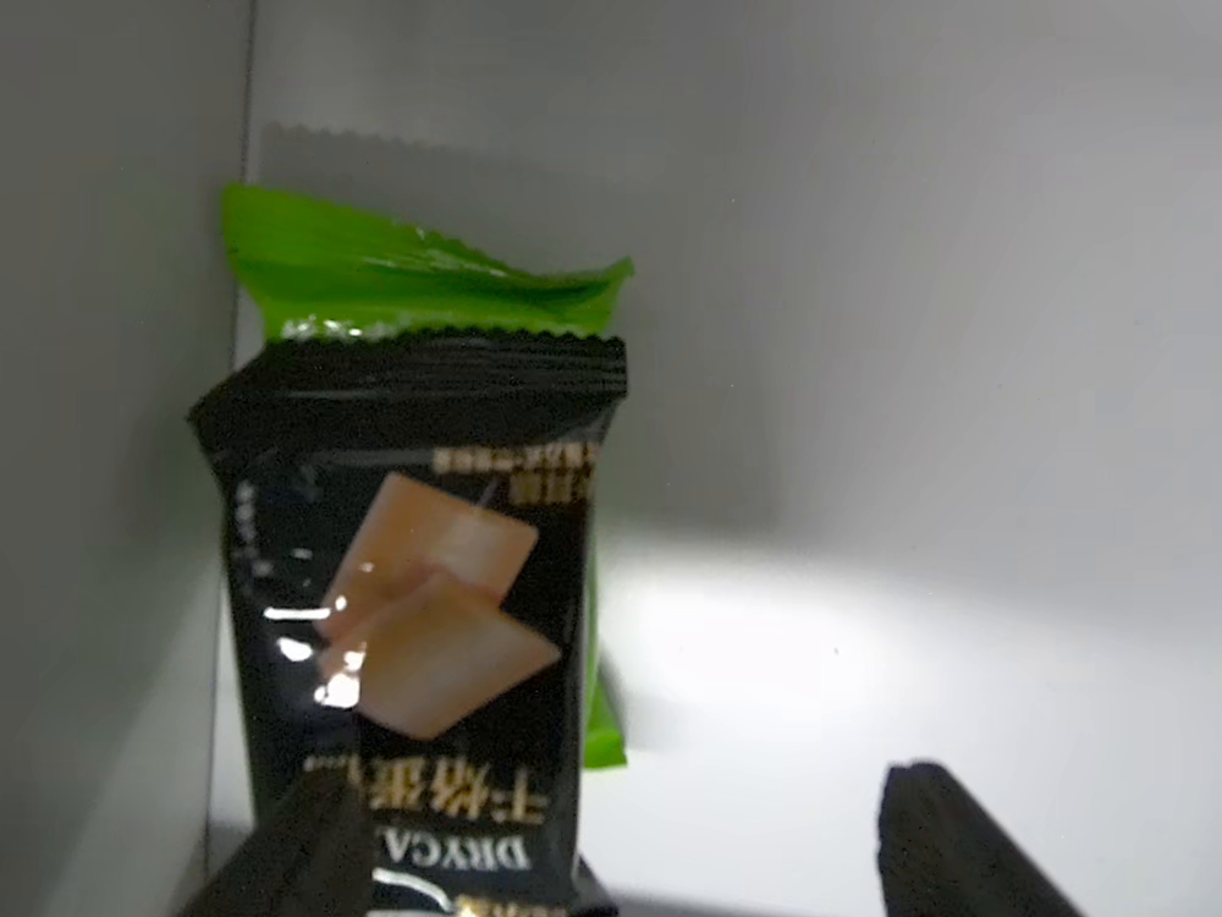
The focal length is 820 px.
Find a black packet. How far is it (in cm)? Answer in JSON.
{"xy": [430, 609], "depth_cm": 9.3}
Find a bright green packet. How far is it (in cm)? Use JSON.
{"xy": [416, 268], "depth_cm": 10.8}
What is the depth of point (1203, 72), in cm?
10.9
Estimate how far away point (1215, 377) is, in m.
0.118
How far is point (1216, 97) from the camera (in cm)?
11.0
